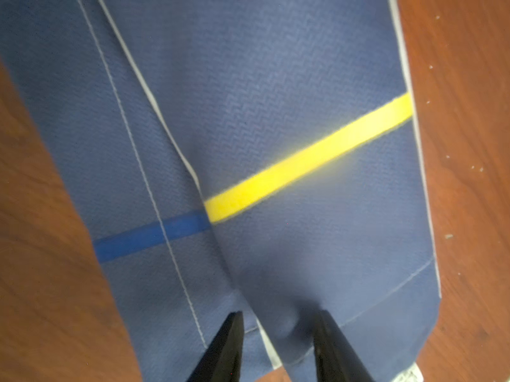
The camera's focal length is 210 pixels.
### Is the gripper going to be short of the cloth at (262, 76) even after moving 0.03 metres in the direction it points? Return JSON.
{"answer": false}

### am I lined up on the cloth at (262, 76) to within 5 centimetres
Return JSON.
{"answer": false}

